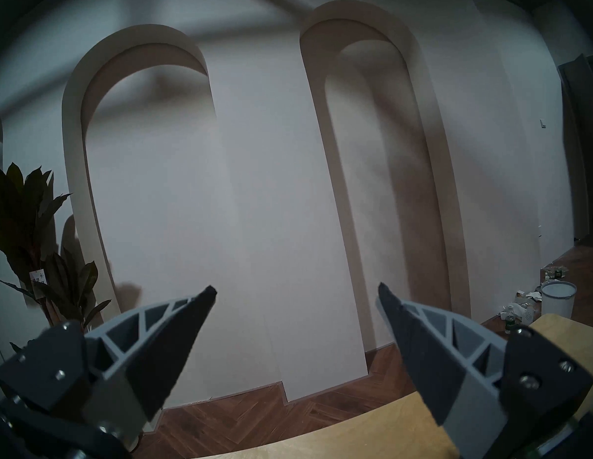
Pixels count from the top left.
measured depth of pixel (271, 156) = 1.178 meters.
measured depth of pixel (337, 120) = 1.427 meters.
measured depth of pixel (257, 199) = 1.175 meters.
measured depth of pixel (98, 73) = 1.148 meters.
